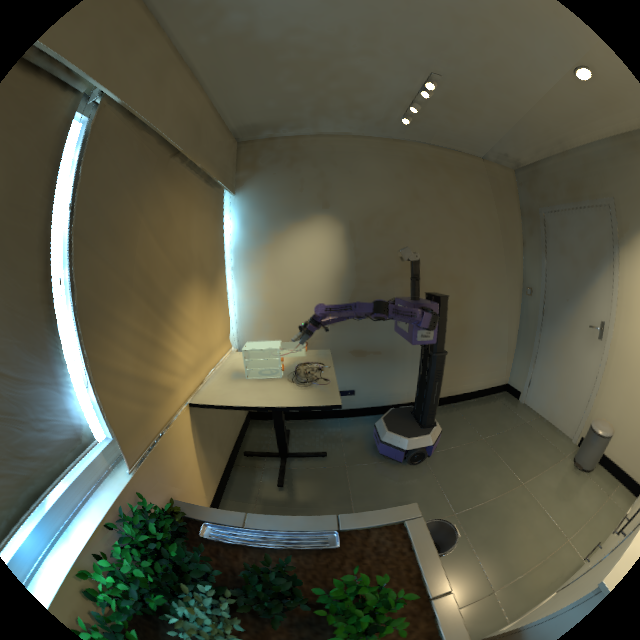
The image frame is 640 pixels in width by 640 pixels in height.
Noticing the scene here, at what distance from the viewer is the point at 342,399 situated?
2.10 metres

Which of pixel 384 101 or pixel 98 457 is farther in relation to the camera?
pixel 384 101

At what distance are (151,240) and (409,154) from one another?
2.04m

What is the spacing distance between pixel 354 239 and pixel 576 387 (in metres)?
2.40

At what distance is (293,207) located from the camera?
1740mm

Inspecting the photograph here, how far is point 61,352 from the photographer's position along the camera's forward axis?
1.312ft

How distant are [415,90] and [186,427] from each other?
2.35 meters

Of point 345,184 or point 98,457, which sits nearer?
point 98,457

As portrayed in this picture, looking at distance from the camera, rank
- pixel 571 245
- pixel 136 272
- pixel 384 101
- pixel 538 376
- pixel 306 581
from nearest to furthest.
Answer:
pixel 306 581 < pixel 136 272 < pixel 384 101 < pixel 571 245 < pixel 538 376

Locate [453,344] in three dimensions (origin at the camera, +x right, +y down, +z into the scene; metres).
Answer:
(1.262, 0.232, 2.021)

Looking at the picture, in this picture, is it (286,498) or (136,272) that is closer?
(136,272)

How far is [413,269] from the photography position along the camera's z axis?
54.00 inches

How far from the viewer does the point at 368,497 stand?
1.21 meters

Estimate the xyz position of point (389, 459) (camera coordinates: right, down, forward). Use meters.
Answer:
(0.520, 1.044, 1.536)

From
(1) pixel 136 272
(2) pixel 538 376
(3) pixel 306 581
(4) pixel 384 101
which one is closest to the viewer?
(3) pixel 306 581

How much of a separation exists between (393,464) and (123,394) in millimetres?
1698

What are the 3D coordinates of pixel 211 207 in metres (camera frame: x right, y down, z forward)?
(-0.751, -0.778, 1.419)

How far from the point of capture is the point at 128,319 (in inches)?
26.95

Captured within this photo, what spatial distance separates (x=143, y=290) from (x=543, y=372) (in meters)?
3.12

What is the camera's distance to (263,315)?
191.4cm

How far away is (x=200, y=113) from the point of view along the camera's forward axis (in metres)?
0.89

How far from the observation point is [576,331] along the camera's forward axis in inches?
47.79

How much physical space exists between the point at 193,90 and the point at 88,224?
990mm
